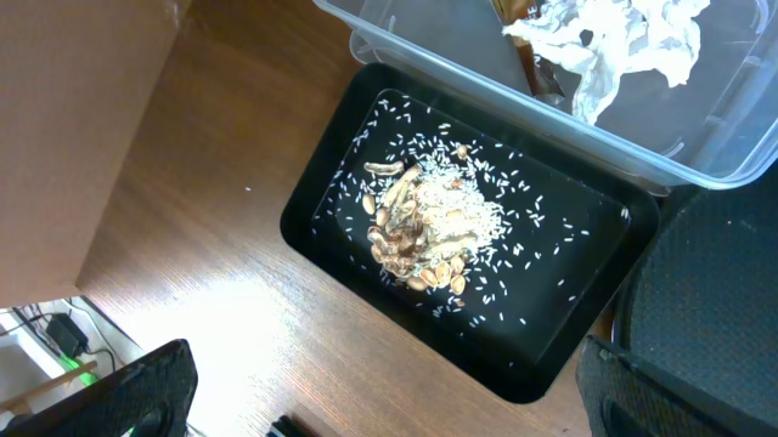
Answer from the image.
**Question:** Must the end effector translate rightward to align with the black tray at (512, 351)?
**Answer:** Yes

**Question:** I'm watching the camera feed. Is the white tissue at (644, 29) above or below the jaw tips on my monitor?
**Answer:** Above

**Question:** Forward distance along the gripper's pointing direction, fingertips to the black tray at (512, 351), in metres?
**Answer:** 0.185 m

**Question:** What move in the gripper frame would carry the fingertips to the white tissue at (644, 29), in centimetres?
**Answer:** Right: 18.1 cm; up: 7.2 cm; forward: 23.9 cm

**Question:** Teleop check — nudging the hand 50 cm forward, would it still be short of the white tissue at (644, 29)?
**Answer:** No

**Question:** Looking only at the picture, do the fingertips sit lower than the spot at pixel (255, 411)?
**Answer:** No

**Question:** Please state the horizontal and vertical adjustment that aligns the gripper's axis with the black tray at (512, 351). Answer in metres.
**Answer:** Right: 0.106 m; down: 0.179 m

